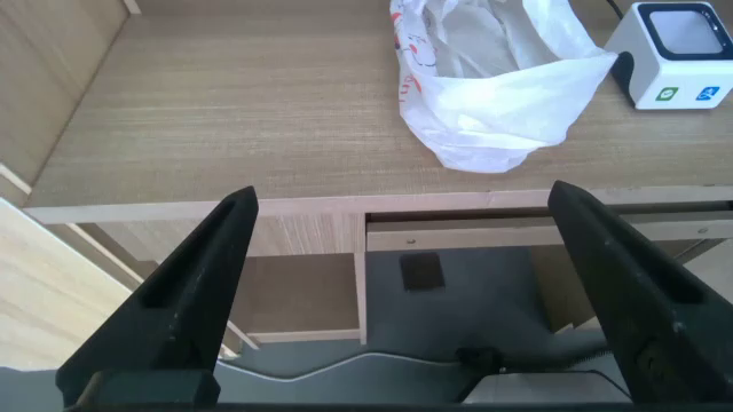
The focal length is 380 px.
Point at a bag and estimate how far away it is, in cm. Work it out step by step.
Location: (479, 107)
Edges: (399, 86), (597, 86)
Size in pixels = 597 − 399 = 198 px
True size ≈ 17.8 cm
Depth = focal length × true size / size in pixels = 380 × 17.8 / 198 = 34.2 cm
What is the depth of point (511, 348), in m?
0.955
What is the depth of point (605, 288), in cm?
9.8
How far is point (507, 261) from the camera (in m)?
1.085
